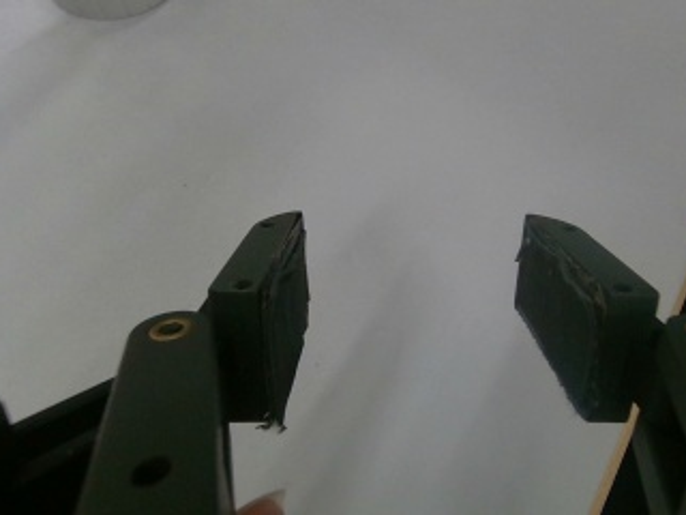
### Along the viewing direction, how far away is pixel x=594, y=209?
18.3 cm

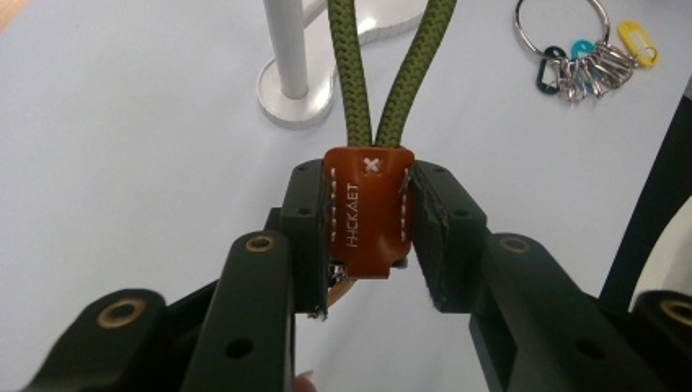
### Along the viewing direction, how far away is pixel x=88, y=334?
5.5 cm

